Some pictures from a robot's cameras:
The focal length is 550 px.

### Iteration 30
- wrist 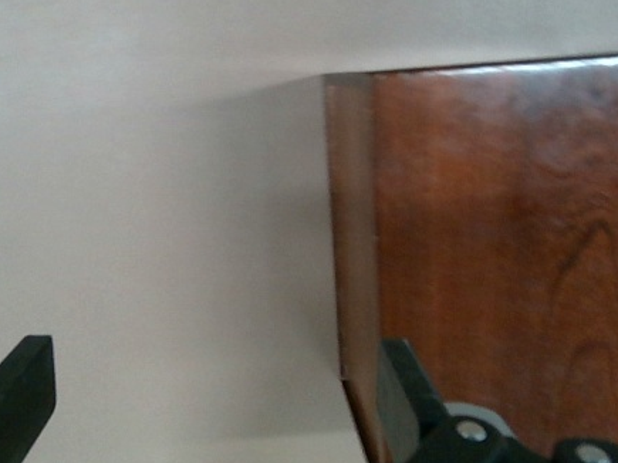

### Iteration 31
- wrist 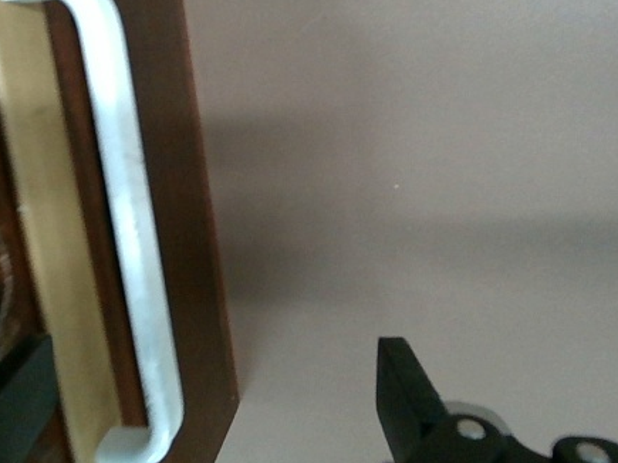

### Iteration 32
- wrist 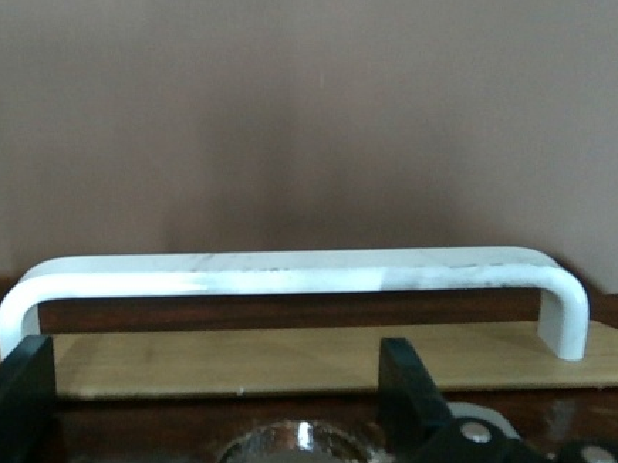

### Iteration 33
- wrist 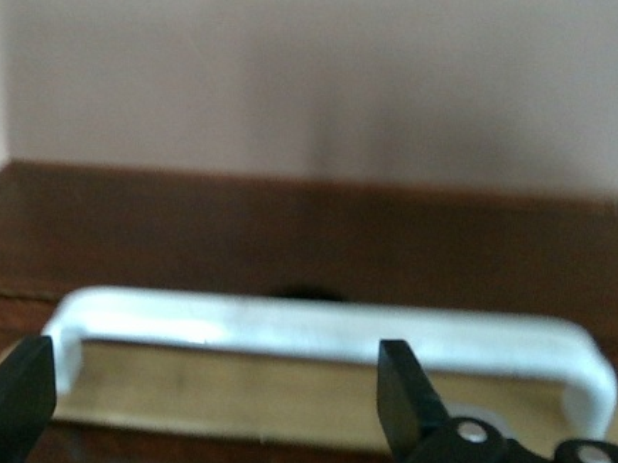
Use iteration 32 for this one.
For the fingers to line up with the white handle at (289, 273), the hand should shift 0.022 m right.
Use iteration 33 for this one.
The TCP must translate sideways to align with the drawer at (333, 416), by 0.035 m right.
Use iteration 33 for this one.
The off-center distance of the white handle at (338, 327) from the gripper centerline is 0.036 m right.
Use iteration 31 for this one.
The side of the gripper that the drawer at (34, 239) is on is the left.
